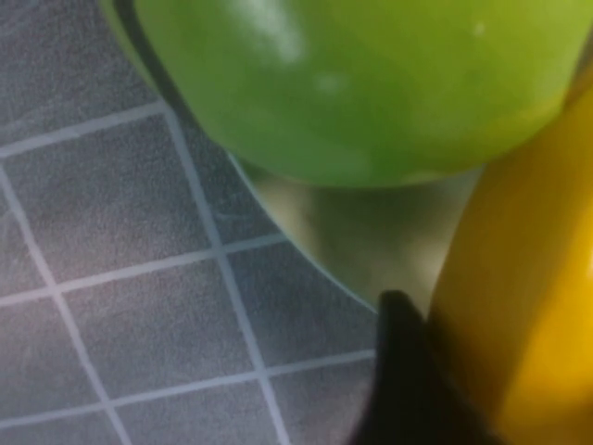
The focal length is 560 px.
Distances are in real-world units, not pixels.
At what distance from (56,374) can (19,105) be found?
88 millimetres

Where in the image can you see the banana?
[533, 307]

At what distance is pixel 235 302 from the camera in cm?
17.2

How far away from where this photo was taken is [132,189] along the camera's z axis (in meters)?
0.163

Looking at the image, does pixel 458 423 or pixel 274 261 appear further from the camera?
pixel 274 261

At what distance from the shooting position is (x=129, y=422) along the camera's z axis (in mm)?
190

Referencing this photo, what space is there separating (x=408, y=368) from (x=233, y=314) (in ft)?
0.315

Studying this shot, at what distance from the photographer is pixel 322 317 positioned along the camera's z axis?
0.556ft

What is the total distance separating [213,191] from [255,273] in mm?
28

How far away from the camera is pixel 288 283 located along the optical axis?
0.168m

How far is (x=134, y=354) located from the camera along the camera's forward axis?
182 millimetres

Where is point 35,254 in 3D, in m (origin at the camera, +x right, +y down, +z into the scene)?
(-0.077, 0.008, 0.172)

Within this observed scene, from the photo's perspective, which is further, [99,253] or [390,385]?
[99,253]

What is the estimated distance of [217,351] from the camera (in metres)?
0.178

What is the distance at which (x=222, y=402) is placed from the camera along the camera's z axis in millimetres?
183

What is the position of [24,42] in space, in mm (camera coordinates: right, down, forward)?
(-71, -50, 152)
